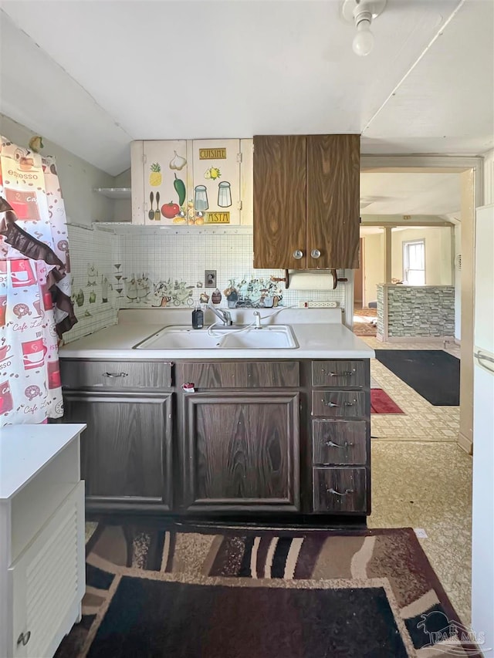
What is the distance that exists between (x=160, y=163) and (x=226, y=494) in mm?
1848

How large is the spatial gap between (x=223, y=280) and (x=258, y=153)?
0.81 metres

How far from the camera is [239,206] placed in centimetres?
220

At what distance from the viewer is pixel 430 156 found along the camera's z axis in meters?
2.41

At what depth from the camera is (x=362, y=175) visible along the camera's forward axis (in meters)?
3.71

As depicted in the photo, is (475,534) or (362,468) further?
(362,468)

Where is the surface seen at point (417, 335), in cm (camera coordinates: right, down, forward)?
(300, 11, 662)

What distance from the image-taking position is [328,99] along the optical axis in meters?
1.70

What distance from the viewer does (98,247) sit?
7.63 ft

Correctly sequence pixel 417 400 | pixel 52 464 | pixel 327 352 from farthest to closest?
1. pixel 417 400
2. pixel 327 352
3. pixel 52 464

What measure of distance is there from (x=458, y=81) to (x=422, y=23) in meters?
0.44

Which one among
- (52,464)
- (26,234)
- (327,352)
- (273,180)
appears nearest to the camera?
(52,464)

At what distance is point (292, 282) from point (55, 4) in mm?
1702

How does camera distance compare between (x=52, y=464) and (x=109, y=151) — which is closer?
(x=52, y=464)

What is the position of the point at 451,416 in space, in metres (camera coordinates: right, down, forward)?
(1.77, 0.76, 3.25)

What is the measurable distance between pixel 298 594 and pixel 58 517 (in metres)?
0.95

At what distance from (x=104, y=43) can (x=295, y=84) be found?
74 cm

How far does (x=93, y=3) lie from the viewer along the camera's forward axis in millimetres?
1155

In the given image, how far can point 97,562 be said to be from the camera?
1.63 metres

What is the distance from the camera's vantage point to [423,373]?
4637 mm

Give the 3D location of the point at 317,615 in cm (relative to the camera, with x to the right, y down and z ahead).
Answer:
(26, 105, 137)

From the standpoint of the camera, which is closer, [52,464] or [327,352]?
[52,464]

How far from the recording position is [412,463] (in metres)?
2.48
